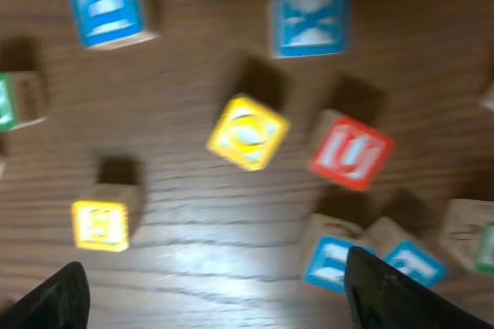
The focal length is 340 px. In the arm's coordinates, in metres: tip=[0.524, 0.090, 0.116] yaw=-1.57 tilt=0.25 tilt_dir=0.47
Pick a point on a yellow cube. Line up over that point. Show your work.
Yellow cube: pixel (107, 207)
Spot straight below the gripper: (229, 174)
Offset right in the picture ≈ -0.067 m
Offset up in the picture ≈ -0.014 m
Picture right, in the arm's axes = (cos(yaw), sin(yaw)) = (cos(-1.57), sin(-1.57)) = (0.001, -1.000)
Picture up, in the arm's axes = (-sin(yaw), cos(yaw)) = (1.000, 0.001)
Move = offset right × picture right + offset up × picture up = -0.067 × (0.001, -1.000) + (-0.014) × (1.000, 0.001) = (-0.014, 0.067) m
New position = tip + move = (0.524, 0.090) + (-0.014, 0.067) = (0.510, 0.157) m
Distance to move = √((-0.014)² + 0.067²) = 0.068 m
Lined up before moving (within 0.02 m)? 0.068 ≥ 0.02, so no
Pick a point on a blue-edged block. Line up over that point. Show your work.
Blue-edged block: pixel (309, 7)
Spot straight below the gripper: (229, 174)
Offset right in the picture ≈ 0.037 m
Offset up in the picture ≈ 0.088 m
Picture right, in the arm's axes = (cos(yaw), sin(yaw)) = (cos(-1.57), sin(-1.57)) = (0.001, -1.000)
Picture up, in the arm's axes = (-sin(yaw), cos(yaw)) = (1.000, 0.001)
Move = offset right × picture right + offset up × picture up = 0.037 × (0.001, -1.000) + 0.088 × (1.000, 0.001) = (0.088, -0.037) m
New position = tip + move = (0.524, 0.090) + (0.088, -0.037) = (0.612, 0.053) m
Distance to move = √(0.088² + (-0.037)²) = 0.095 m
Lined up before moving (within 0.02 m)? 0.095 ≥ 0.02, so no
